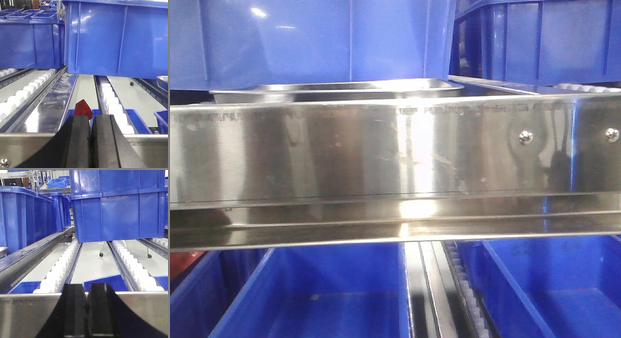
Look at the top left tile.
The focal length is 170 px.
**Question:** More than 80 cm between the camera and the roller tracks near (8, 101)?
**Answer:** no

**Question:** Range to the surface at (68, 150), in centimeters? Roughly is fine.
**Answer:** Looks like 7 cm.

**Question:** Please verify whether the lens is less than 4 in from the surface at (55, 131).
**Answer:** no

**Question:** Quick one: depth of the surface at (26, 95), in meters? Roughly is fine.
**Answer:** 0.35 m or so.

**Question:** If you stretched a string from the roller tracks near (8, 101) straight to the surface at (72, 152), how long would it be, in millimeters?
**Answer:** Approximately 272 mm.

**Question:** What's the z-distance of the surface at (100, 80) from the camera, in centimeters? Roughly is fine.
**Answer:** Estimated at 45 cm.

